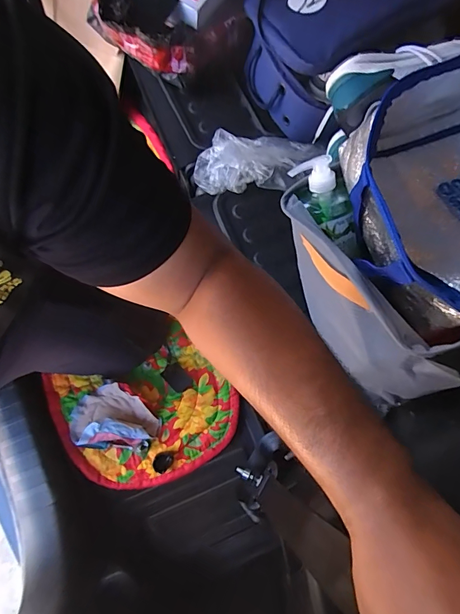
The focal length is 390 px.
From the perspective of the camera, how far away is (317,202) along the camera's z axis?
0.550m

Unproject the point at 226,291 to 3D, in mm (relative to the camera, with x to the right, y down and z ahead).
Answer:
(-3, -13, 321)

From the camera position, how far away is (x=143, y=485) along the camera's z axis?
75.0cm

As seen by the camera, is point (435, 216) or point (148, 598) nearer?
point (435, 216)

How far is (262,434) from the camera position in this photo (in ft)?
2.487

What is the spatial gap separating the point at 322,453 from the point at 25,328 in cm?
49.4

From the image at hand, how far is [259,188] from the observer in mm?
706

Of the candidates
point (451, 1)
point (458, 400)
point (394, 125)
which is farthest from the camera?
point (451, 1)

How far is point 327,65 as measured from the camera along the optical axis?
61.3cm

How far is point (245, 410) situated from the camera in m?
0.786

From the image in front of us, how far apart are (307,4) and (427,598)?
0.785 metres

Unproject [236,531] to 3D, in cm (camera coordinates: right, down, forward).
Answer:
(1.1, 40.9, 72.4)

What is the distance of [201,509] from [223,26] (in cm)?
92.2

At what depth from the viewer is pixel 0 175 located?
19.4 centimetres

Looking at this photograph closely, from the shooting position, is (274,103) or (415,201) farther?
(274,103)

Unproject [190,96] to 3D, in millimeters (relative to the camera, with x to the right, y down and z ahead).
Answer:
(-77, -411, 758)

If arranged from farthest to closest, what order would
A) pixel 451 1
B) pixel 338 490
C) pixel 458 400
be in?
pixel 451 1 → pixel 458 400 → pixel 338 490

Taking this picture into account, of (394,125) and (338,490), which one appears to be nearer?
(338,490)

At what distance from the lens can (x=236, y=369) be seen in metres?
0.307

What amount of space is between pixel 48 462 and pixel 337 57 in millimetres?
839

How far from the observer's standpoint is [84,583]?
57.8 cm

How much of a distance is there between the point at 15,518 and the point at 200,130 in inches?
30.67

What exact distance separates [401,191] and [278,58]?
0.333m
